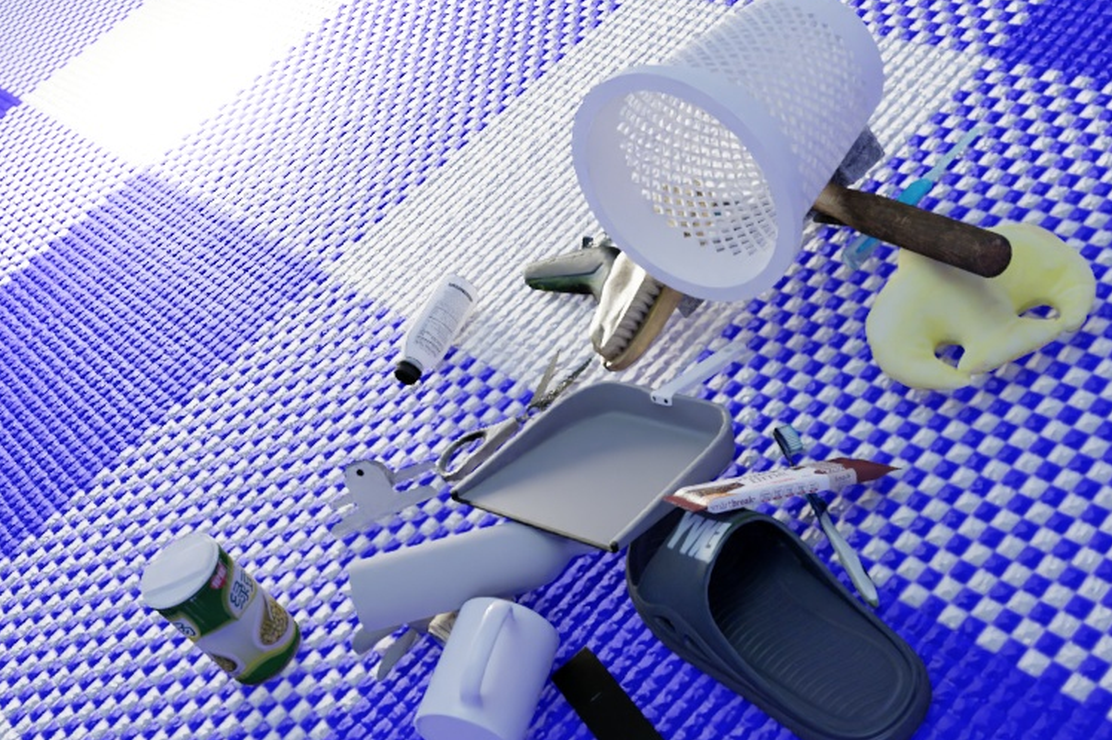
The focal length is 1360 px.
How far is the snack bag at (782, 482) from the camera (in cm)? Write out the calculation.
Opposite edges: (673, 504), (884, 464)
Real span parallel to the image plane ≈ 14.7 cm
Apparent span = √((884 − 673)² + (504 − 464)²) = 215 px
Depth = focal length × real span ÷ apparent span = 1360 × 14.7 ÷ 215 = 93.0 cm
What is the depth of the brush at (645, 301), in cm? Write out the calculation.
Opposite edges: (659, 280), (605, 368)
Real span parallel to the image plane ≈ 8.5 cm
Apparent span = √((659 − 605)² + (368 − 280)²) = 103 px
Depth = focal length × real span ÷ apparent span = 1360 × 8.5 ÷ 103 = 112.2 cm
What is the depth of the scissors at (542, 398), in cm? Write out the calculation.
Opposite edges: (444, 482), (593, 352)
Real span parallel to the image plane ≈ 16.6 cm
Apparent span = √((593 − 444)² + (482 − 352)²) = 198 px
Depth = focal length × real span ÷ apparent span = 1360 × 16.6 ÷ 198 = 114.0 cm
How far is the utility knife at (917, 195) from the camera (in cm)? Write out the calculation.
Opposite edges: (980, 122), (846, 265)
Real span parallel to the image plane ≈ 16.3 cm
Apparent span = √((980 − 846)² + (265 − 122)²) = 196 px
Depth = focal length × real span ÷ apparent span = 1360 × 16.3 ÷ 196 = 113.1 cm
